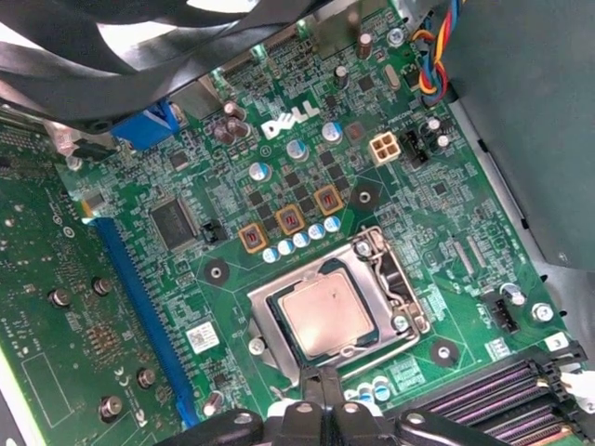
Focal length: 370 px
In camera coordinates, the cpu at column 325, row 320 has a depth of 6.2 in.
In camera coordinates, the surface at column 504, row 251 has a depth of 6.1 in.
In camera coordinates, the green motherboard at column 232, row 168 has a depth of 6.6 in.
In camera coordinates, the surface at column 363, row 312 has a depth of 6.2 in.
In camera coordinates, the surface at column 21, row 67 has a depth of 3.5 in.
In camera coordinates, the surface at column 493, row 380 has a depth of 5.9 in.
